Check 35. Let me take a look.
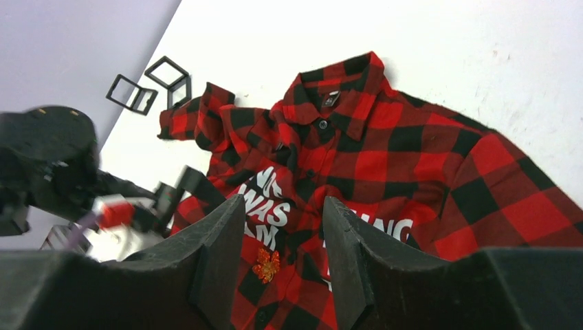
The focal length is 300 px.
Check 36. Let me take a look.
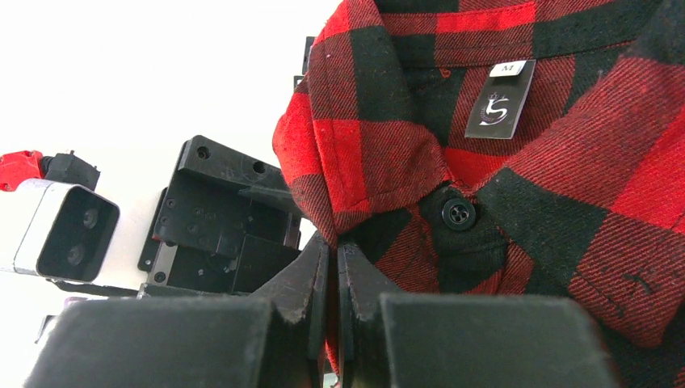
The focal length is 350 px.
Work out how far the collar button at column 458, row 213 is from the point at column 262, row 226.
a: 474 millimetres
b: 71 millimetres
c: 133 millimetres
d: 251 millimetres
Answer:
c
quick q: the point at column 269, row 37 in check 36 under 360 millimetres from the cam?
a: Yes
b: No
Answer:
b
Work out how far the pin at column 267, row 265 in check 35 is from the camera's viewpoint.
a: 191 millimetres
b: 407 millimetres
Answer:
b
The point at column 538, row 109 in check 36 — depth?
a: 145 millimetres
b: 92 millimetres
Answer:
a
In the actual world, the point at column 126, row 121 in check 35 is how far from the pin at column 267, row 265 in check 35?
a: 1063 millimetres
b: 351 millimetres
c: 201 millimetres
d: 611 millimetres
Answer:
d
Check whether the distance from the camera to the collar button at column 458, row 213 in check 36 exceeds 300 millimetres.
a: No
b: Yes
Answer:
a
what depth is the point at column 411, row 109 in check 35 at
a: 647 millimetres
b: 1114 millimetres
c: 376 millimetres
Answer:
c
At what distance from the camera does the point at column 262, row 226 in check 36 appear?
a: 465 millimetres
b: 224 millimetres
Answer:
b
